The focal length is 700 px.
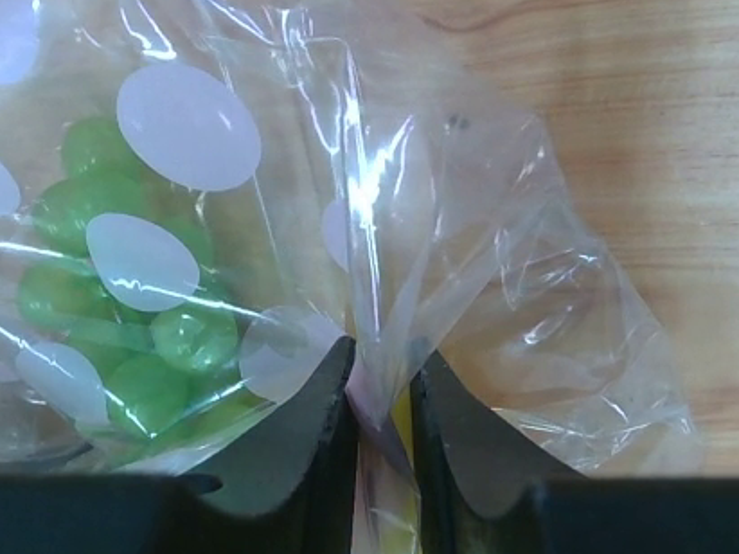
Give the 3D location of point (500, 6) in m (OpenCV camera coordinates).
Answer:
(0.026, -0.054, 0.137)

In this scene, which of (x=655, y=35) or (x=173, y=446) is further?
(x=173, y=446)

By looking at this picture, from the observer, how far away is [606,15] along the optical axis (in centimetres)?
13.2

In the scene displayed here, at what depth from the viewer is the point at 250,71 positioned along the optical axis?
153 millimetres

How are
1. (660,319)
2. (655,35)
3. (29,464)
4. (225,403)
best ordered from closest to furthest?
(655,35)
(660,319)
(225,403)
(29,464)

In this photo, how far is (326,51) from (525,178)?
0.166 ft

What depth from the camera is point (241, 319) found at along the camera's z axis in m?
0.171

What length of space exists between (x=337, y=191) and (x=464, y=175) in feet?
0.094

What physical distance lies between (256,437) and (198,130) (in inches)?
3.50

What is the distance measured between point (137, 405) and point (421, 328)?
0.253ft

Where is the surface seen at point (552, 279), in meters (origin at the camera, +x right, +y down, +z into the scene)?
(0.041, 0.001, 0.154)

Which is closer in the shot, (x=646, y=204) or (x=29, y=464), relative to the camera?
(x=646, y=204)

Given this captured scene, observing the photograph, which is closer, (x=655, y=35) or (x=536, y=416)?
(x=655, y=35)

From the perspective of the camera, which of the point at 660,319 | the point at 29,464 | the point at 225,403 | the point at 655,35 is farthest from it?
the point at 29,464

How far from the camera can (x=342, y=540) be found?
0.318 feet

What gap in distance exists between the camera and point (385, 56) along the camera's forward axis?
0.146 m

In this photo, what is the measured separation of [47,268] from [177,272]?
0.119ft

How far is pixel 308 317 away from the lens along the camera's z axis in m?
0.168

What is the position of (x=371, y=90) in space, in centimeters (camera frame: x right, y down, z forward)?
(0.0, -4.0, 14.7)

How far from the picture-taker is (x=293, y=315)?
0.553ft

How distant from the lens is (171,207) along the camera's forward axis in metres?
0.167

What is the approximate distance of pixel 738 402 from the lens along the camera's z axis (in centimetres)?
15.4
